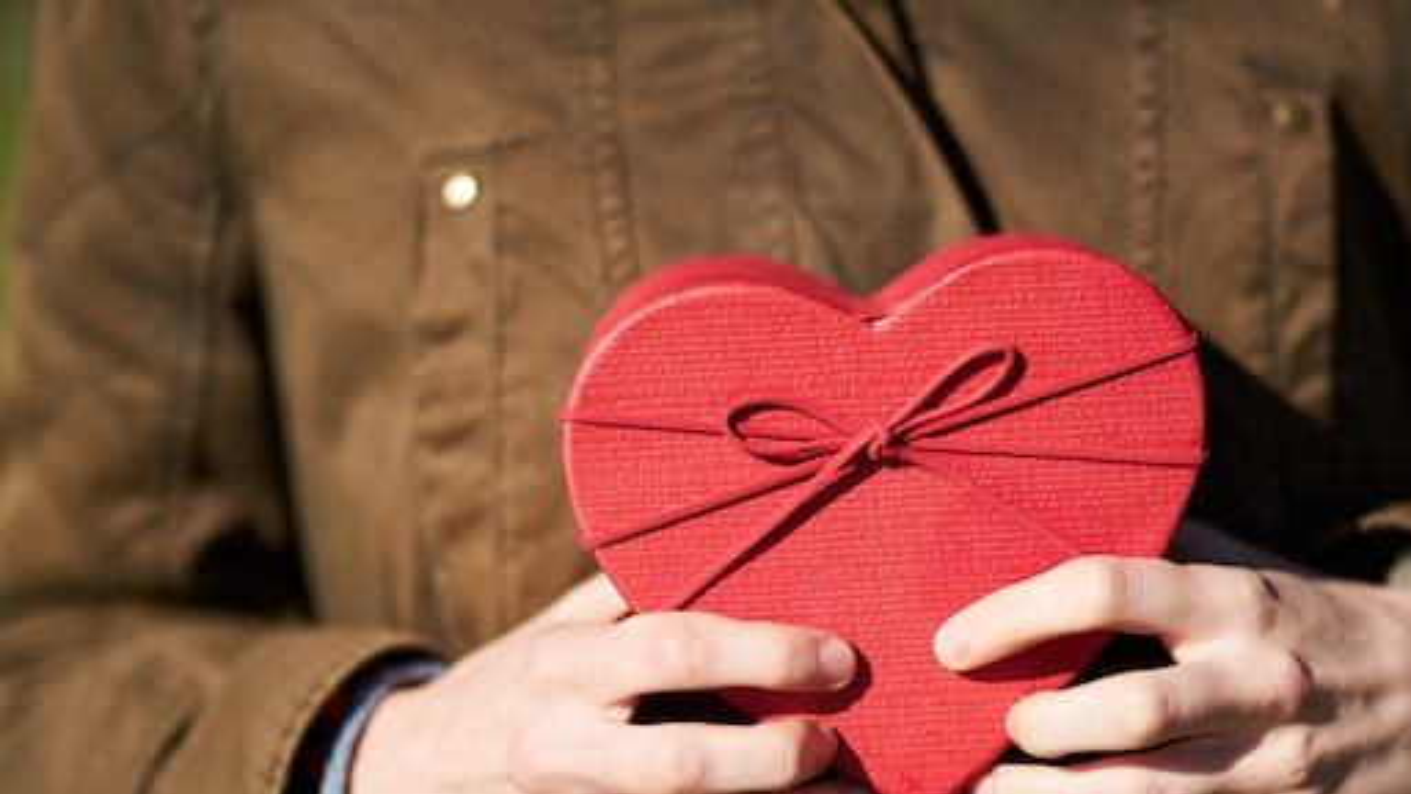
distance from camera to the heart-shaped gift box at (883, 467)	70.2 centimetres
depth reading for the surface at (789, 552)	70.3 centimetres
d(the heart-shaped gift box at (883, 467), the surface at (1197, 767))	11.7 centimetres
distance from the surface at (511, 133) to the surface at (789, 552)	15.6 centimetres
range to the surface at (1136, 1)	77.4 centimetres
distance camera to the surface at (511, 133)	75.5 centimetres
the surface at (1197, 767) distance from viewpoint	70.0 centimetres
